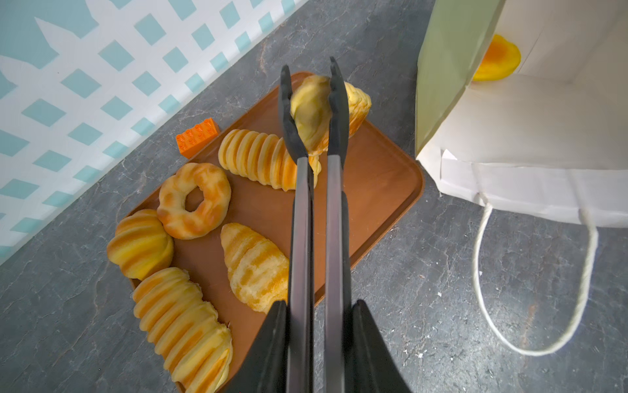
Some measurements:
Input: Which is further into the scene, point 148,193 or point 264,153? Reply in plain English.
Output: Looks like point 148,193.
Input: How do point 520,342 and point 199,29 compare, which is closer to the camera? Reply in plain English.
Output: Point 520,342.
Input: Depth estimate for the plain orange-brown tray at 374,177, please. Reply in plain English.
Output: Close to 0.302 m.
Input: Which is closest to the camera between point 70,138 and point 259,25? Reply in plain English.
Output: I'd say point 70,138.
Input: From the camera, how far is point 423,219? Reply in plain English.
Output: 0.280 m or so.
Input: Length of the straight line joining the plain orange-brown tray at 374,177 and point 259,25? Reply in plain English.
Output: It comes to 0.372 m.
